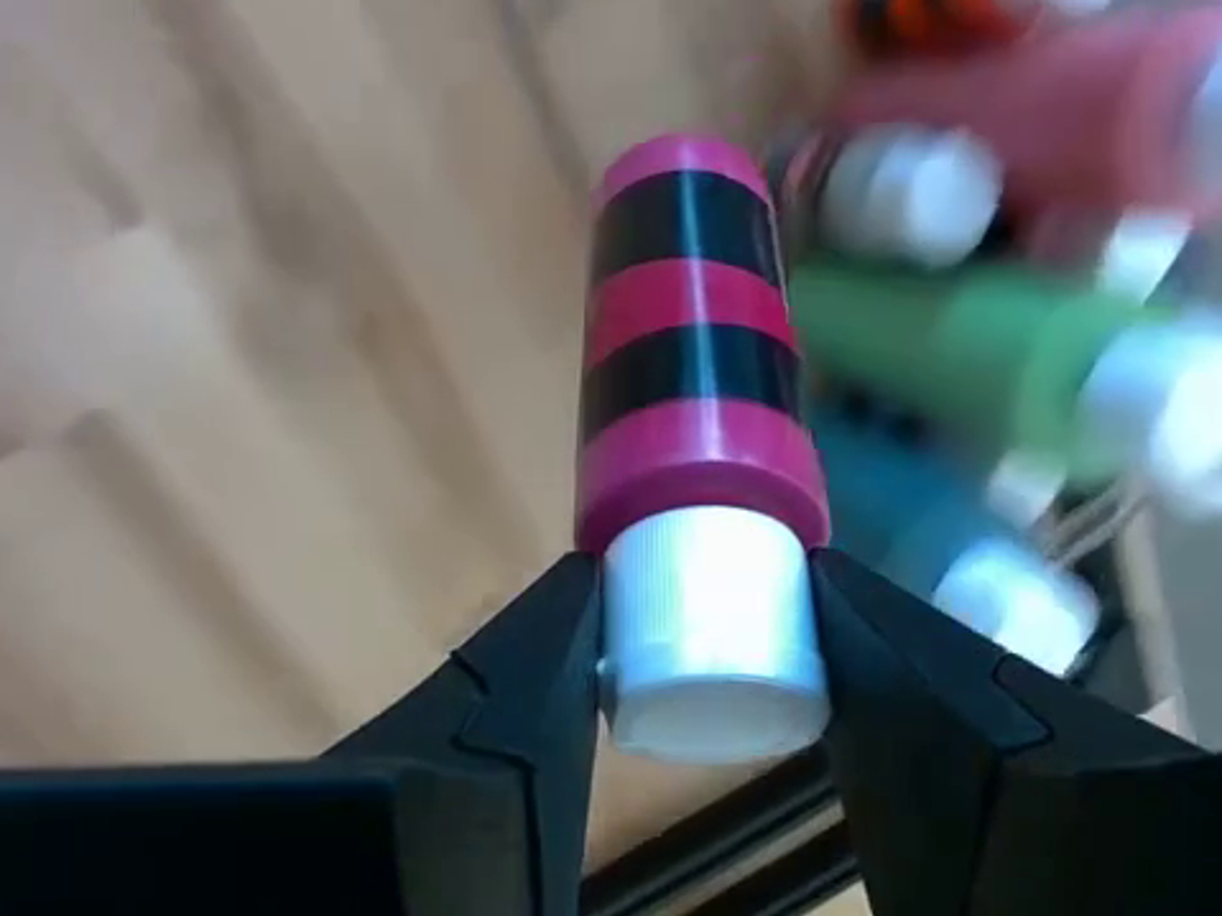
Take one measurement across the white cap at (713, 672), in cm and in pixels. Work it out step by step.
True size ≈ 3.1 cm
Endpoints: (699, 510), (722, 761)
Size in the image = √((722 - 699)² + (761 - 510)²) = 252 px
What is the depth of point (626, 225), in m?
0.135
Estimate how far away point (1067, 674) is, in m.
0.390
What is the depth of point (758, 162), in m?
0.299
